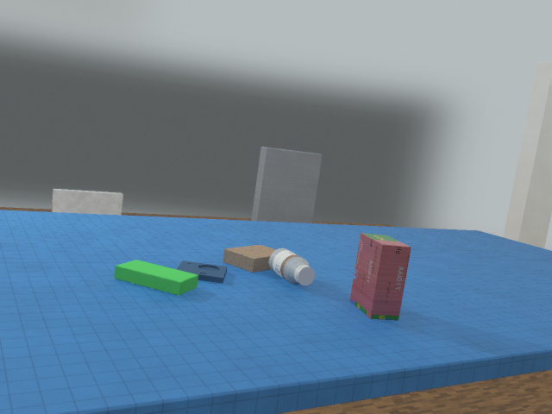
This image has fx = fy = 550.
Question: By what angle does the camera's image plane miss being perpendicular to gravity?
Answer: 82 degrees.

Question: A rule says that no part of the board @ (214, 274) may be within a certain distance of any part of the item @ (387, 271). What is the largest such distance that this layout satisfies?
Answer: 19.1 centimeters.

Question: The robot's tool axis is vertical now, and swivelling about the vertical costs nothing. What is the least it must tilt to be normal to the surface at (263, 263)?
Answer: 90 degrees.

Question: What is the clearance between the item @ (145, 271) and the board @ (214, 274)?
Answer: 2.2 centimeters.

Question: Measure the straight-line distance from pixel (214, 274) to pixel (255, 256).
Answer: 10.8 centimeters.

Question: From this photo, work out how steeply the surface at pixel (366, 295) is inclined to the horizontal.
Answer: 90 degrees.

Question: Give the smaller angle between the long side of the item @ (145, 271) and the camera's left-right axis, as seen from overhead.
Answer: 21 degrees.

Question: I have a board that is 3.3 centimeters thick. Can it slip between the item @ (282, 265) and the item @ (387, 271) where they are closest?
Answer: Yes.

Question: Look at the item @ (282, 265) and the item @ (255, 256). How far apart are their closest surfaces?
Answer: 1.3 centimeters.

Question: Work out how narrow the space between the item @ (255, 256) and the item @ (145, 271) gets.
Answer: 14.4 centimeters.

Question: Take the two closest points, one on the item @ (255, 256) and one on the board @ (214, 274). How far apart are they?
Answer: 3.8 centimeters.

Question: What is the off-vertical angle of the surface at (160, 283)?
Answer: 0 degrees.

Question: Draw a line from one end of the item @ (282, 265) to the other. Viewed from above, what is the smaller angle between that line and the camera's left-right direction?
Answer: 64 degrees.

